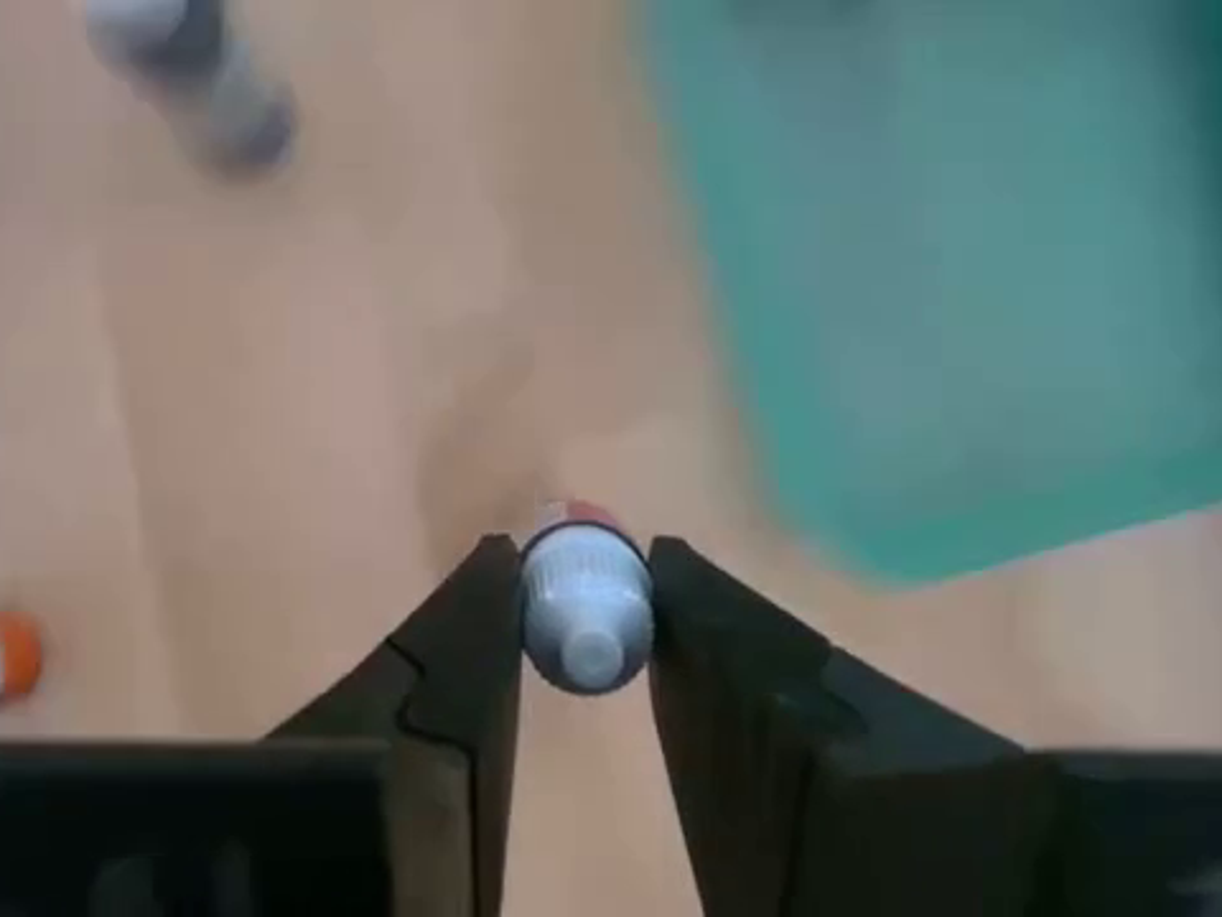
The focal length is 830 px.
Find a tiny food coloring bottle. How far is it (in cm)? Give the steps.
Pixel: (576, 612)
Edges: (525, 599), (650, 599)
Size in the image = 650 - 525 = 125 px
Real size: about 1.4 cm
Distance from the camera = focal length * real size / size in the image = 830 * 1.4 / 125 = 9.3 cm
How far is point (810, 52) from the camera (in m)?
0.285
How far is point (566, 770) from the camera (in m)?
0.273
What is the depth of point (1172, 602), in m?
0.272
